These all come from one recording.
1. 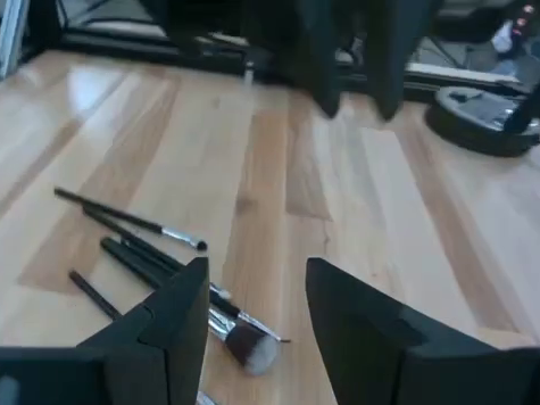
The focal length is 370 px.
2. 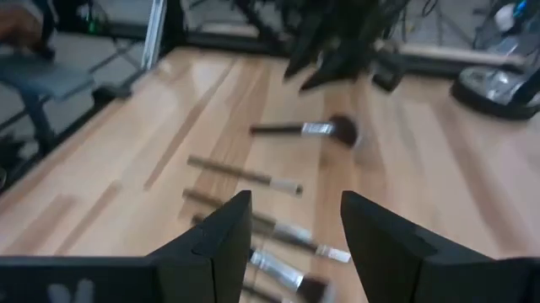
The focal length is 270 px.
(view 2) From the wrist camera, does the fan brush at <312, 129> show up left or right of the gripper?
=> right
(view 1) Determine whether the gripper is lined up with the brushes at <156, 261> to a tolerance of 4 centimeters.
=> no
